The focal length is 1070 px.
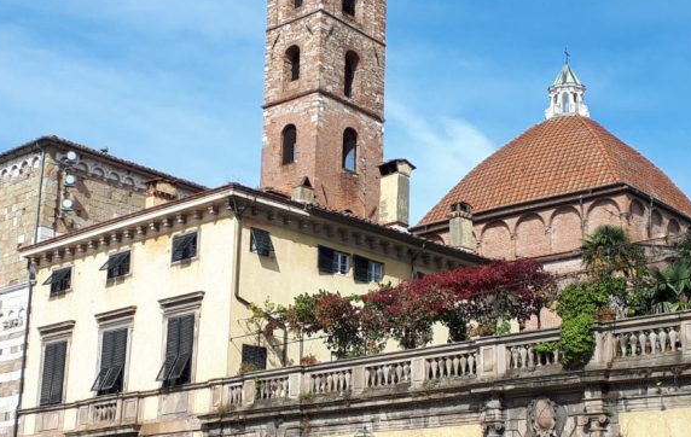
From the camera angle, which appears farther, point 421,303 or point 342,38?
point 342,38

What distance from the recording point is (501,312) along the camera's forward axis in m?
26.6

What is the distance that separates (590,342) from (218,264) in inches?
467

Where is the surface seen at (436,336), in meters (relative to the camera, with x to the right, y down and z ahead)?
(2.73, 3.53, 31.88)

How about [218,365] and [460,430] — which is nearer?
[460,430]

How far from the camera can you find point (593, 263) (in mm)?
29134

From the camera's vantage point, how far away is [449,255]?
112 ft

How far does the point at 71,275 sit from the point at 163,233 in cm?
464

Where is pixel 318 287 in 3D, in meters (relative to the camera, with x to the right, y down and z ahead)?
(-0.76, 1.96, 30.26)

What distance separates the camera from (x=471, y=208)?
1870 inches

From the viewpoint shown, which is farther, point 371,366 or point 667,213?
point 667,213

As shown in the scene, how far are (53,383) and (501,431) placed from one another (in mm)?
17062

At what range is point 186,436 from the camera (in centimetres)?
2794

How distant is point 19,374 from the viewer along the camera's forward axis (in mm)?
34331

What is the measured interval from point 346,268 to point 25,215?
1201cm

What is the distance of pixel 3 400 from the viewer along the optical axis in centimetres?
3468

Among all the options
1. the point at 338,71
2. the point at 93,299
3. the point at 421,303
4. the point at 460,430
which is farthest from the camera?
the point at 338,71

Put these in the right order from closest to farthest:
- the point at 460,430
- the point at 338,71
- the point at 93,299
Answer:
the point at 460,430
the point at 93,299
the point at 338,71

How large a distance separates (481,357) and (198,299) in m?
9.76

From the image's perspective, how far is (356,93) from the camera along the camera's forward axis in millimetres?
44882

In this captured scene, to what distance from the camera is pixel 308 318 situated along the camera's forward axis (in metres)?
27.1

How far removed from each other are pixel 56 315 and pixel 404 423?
50.0 ft

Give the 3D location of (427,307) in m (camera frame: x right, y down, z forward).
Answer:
(2.00, 2.18, 26.13)
